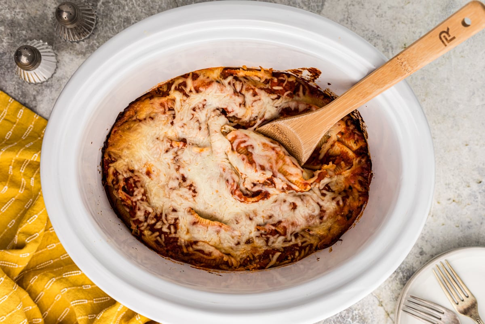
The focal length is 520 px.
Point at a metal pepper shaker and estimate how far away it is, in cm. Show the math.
Position in the image: (34, 61)
Endpoints: (29, 82), (41, 40)
Span in the image = √((41 − 29)² + (82 − 40)²) = 44 px
Real span ≈ 4.4 cm
Distance = focal length × real span ÷ span in the image = 520 × 4.4 ÷ 44 = 52.0 cm
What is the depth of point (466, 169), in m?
0.550
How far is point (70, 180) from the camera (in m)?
0.446
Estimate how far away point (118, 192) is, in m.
0.502
